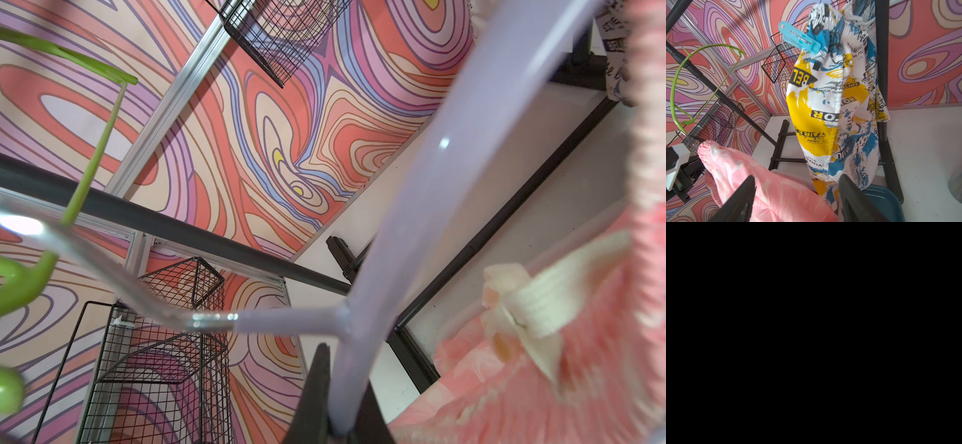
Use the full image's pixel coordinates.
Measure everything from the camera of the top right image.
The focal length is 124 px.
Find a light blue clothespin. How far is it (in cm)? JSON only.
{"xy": [798, 39], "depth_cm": 14.7}
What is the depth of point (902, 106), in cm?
59.8
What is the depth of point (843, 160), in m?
0.208
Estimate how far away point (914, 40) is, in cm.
42.7
